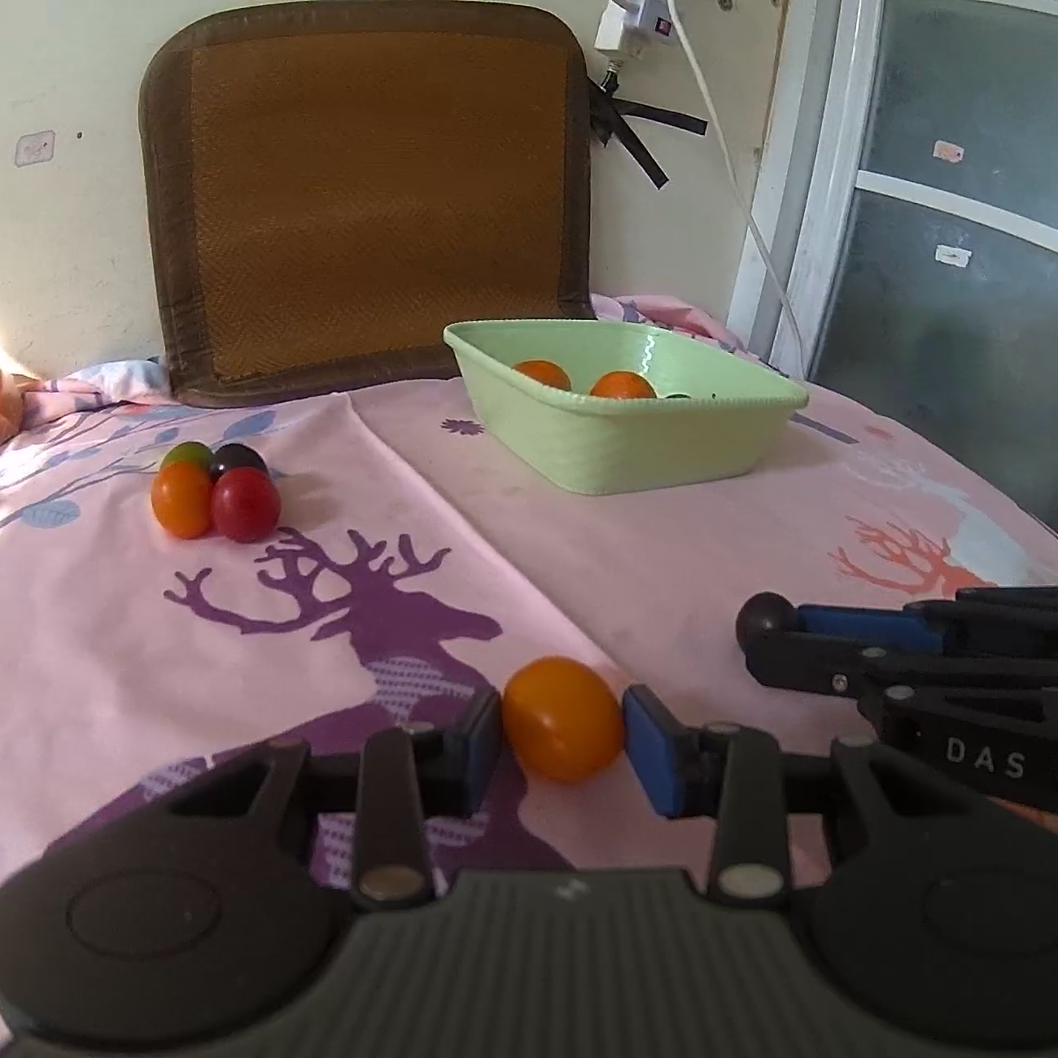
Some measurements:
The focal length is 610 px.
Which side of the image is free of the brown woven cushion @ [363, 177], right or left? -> Right
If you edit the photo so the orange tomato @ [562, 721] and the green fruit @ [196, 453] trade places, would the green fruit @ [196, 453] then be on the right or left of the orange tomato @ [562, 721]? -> Right
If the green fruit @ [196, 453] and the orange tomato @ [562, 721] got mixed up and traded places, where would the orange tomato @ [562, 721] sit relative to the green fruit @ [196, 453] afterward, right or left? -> Left
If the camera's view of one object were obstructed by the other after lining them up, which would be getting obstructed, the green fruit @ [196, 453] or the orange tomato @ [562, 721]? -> The green fruit
